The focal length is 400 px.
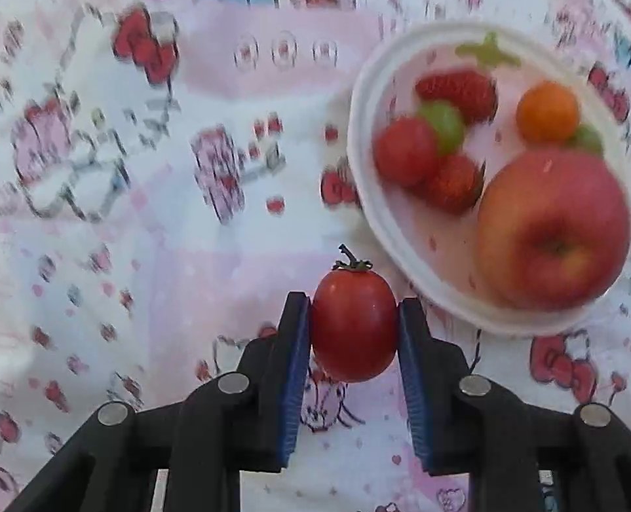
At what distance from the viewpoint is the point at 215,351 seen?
169 mm

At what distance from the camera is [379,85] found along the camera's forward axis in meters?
0.202

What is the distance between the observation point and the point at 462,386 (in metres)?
0.079

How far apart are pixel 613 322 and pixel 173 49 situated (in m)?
0.312

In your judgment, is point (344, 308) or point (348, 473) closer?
point (344, 308)

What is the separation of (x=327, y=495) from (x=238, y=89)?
0.701ft

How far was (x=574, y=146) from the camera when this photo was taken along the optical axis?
0.207m

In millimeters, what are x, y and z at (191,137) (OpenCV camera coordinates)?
(-64, -59, 193)

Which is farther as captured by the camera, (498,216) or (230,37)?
(230,37)

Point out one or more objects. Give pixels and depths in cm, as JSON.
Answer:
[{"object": "big red apple", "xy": [553, 229], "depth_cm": 14.6}, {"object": "red cherry tomato", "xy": [353, 334], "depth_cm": 11.7}, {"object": "white plate", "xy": [360, 154], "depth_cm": 18.7}]

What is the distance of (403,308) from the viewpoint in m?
0.114

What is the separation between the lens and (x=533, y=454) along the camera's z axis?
0.193ft

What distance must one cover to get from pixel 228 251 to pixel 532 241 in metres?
0.133

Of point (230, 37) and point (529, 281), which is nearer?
point (529, 281)

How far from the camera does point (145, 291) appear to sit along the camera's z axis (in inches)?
6.57

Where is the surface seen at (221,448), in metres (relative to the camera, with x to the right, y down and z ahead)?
(-0.018, 0.036, 0.068)

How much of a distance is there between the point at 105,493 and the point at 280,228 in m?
0.146

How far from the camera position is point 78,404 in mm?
152
